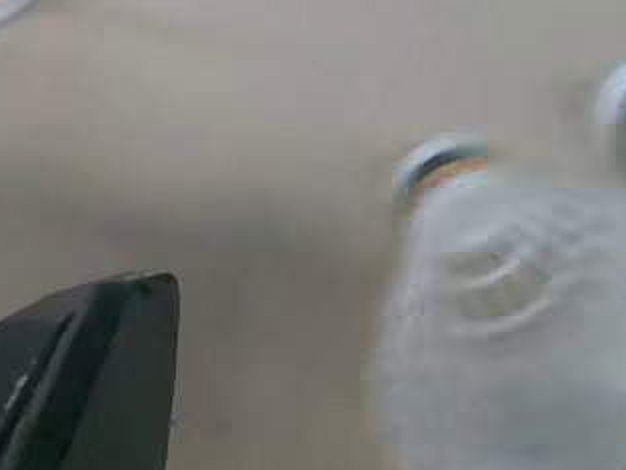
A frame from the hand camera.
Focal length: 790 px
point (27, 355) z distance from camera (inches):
2.8
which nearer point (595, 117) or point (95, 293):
point (95, 293)
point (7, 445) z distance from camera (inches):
2.4
